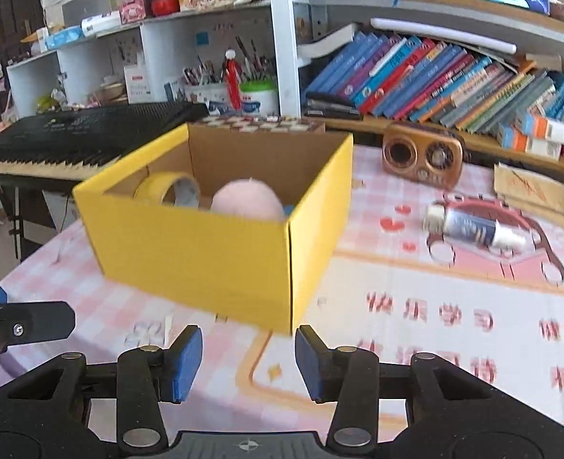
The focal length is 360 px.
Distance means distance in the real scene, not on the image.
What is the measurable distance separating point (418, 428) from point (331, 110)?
0.76m

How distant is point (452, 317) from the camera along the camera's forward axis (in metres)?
0.32

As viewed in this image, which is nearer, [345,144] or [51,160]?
[345,144]

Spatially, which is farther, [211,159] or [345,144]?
[211,159]

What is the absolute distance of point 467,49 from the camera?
60.6 cm

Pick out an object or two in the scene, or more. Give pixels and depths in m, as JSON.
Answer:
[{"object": "yellow tape roll", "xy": [166, 188], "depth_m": 0.402}, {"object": "yellow cardboard box", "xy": [193, 260], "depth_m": 0.303}, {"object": "brown retro radio", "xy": [423, 155], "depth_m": 0.536}, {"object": "pink plush toy", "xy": [248, 200], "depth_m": 0.382}]

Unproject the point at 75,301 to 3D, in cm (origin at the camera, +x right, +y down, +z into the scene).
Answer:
(-23.3, 8.0, 35.2)

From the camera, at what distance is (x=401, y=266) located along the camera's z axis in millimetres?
390

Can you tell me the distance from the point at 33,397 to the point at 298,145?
1.345 feet

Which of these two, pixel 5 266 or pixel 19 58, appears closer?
pixel 19 58

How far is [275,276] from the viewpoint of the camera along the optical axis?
0.906 feet

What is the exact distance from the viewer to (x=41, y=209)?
1730mm

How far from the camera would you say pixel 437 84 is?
0.67 metres

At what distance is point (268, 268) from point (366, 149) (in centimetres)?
49.9

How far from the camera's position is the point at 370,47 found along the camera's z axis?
2.240 feet

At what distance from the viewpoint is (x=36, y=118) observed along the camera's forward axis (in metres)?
1.01

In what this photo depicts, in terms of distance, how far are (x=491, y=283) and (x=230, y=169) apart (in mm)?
370

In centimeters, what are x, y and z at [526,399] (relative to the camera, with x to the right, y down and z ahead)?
(21.7, 14.0, 23.1)
